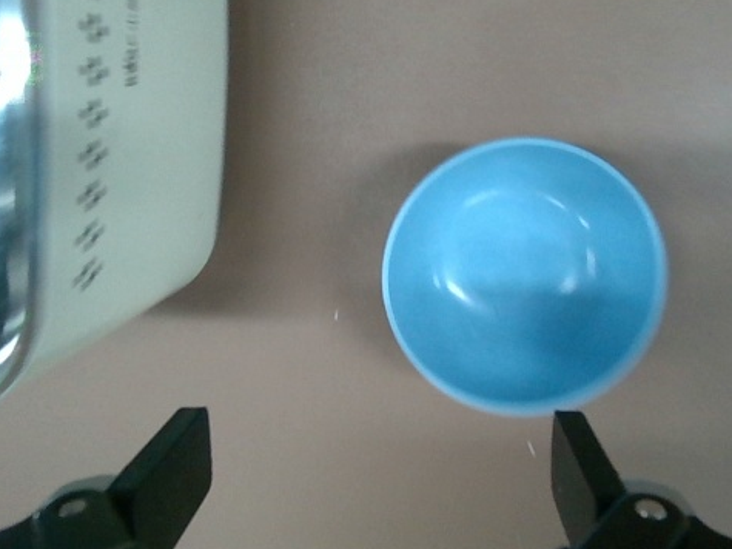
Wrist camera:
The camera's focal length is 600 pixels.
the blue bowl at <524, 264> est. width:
13.6 centimetres.
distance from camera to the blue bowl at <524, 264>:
32.7 centimetres.
